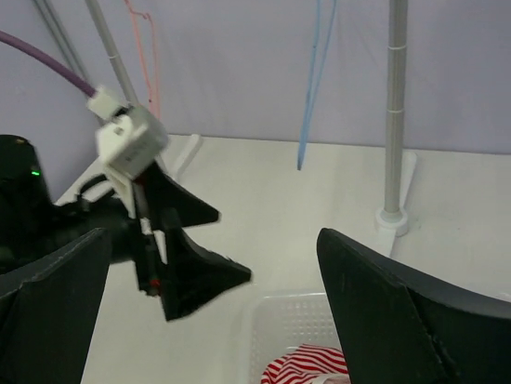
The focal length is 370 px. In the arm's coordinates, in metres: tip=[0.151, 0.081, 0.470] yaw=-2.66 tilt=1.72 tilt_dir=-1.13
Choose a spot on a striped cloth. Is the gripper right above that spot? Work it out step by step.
Striped cloth: at (307, 377)
Where the gripper would land: below the image
Gap right in the image ≈ 0.018 m
Gap up in the image ≈ 0.067 m
Image right, in the arm's axes = (cos(yaw), sin(yaw)) = (cos(-2.66), sin(-2.66)) = (-0.886, -0.463)
Image up, in the arm's axes = (-sin(yaw), cos(yaw)) = (0.463, -0.886)
Move = gap right × image right + gap up × image up = 0.018 × (-0.886, -0.463) + 0.067 × (0.463, -0.886) = (0.015, -0.068) m
Goal = tip + move = (0.151, 0.081) + (0.015, -0.068) = (0.166, 0.013) m
Distance to move = √(0.015² + (-0.068)²) = 0.070 m
Lined up (within 0.02 m)? 0.070 ≥ 0.02, so no
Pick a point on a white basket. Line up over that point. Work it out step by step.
White basket: at (281, 322)
Where the gripper would land: below the image
Gap right in the image ≈ -0.007 m
Gap up in the image ≈ 0.170 m
Image right, in the arm's axes = (cos(yaw), sin(yaw)) = (cos(-2.66), sin(-2.66)) = (-0.886, -0.463)
Image up, in the arm's axes = (-sin(yaw), cos(yaw)) = (0.463, -0.886)
Move = gap right × image right + gap up × image up = -0.007 × (-0.886, -0.463) + 0.170 × (0.463, -0.886) = (0.085, -0.147) m
Goal = tip + move = (0.151, 0.081) + (0.085, -0.147) = (0.236, -0.066) m
Distance to move = √(0.085² + (-0.147)²) = 0.170 m
Lined up before the move (within 0.02 m)? 0.170 ≥ 0.02, so no
